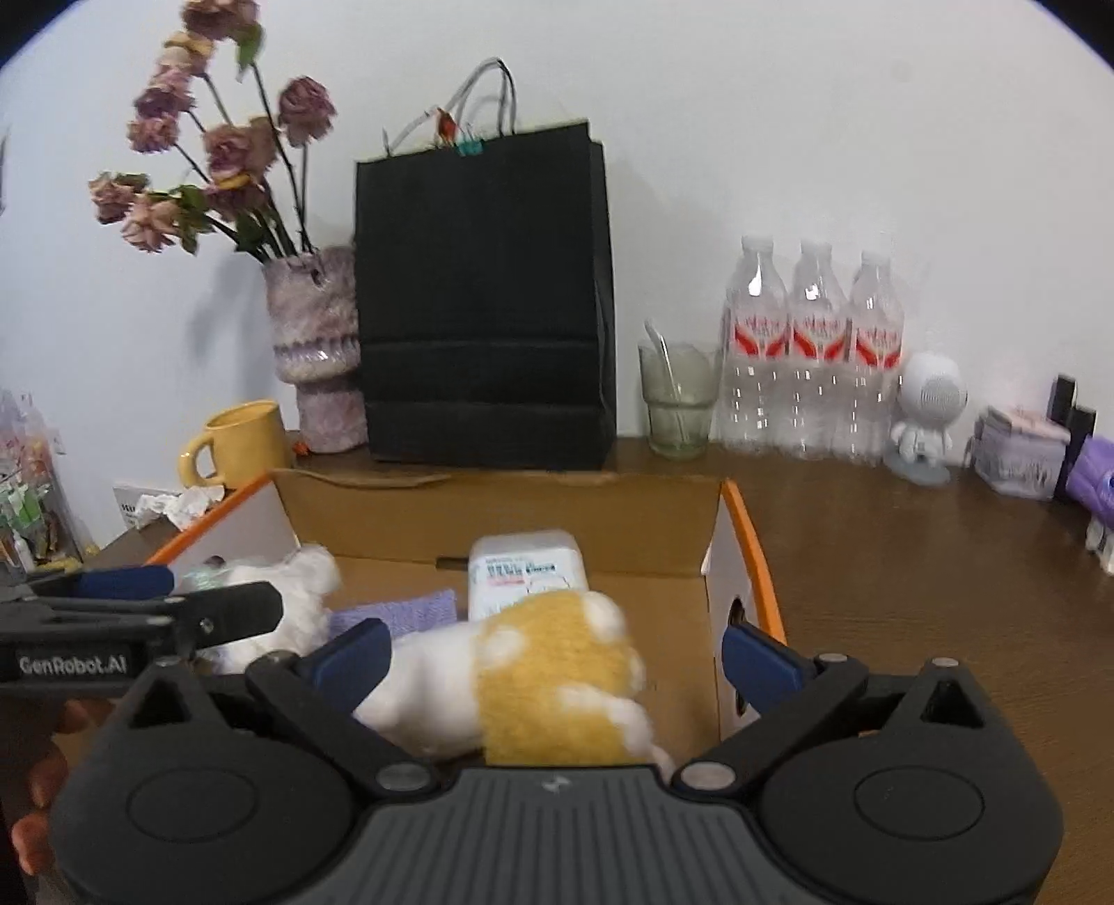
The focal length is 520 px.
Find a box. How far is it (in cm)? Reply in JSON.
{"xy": [670, 548], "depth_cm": 32.3}
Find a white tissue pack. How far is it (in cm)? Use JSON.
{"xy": [508, 567], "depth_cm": 27.5}
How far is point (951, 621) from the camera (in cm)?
26.6
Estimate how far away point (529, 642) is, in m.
0.18
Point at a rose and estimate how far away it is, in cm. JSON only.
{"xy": [307, 111], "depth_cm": 33.5}
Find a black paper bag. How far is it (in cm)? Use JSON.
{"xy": [485, 303], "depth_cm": 45.0}
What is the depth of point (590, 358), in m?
0.45
